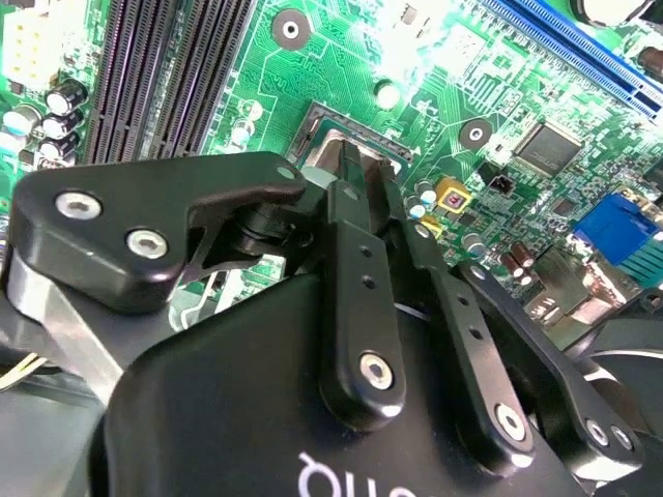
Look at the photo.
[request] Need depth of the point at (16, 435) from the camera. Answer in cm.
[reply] 21.7 cm
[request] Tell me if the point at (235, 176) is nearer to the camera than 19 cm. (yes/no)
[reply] yes
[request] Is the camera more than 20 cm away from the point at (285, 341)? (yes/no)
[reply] no
